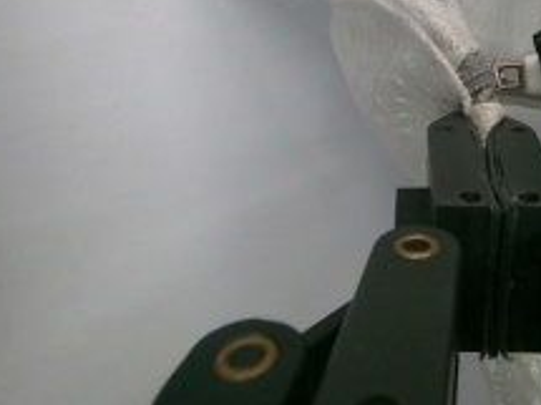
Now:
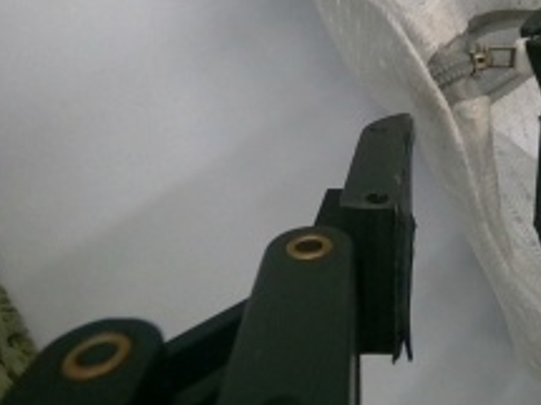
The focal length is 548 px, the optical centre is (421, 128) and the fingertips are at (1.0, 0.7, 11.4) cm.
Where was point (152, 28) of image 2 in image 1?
[179, 75]
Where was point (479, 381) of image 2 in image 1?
out of view
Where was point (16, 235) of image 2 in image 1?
out of view
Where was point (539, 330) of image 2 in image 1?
out of view
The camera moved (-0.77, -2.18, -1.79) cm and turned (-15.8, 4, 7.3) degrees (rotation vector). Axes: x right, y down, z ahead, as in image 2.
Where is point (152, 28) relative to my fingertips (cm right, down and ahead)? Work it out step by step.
Same point in image 1: (179, 75)
Lens distortion: small
With the camera's turn undone = (179, 75) rotated by (15.8, -4, -7.3) degrees = (99, -52)
Disparity in y = -52 - 28 = -80 px
Pixels from centre = -52 - 128 = -180 px
Depth = (focal length × move down - pixels from centre × move ahead) / disparity = (548 × (-2.18) - (-180) × (-1.79)) / (-80) = (-1194.64 - 322.2) / (-80) = -1516.84 / (-80) = 19.0 cm
Right of the camera = (x - centre x) × depth / focal length = (152 - 421) × 19.0 / 548 = -9.3 cm
Down from the camera = (y - centre y) × depth / focal length = (28 - 128) × 19.0 / 548 = -3.5 cm
Offset = (right, down, depth) - fingertips = (-9.3, -3.5, 19.0) - (1.0, 0.7, 11.4) = (-10.3, -4.2, 7.6) cm
Between the fingers? no
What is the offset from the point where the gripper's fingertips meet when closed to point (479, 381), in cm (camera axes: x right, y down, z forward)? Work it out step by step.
Same point in image 1: out of view, so can't triangulate
Estimated depth ≈ 14.8 cm
Right of the camera = (x - centre x) × depth / focal length = (479 - 421) × 14.8 / 548 = 1.6 cm
Down from the camera = (y - centre y) × depth / focal length = (381 - 128) × 14.8 / 548 = 6.8 cm
Offset = (right, down, depth) - fingertips = (1.6, 6.8, 14.8) - (1.0, 0.7, 11.4) = (0.6, 6.1, 3.4) cm
Between the fingers? no
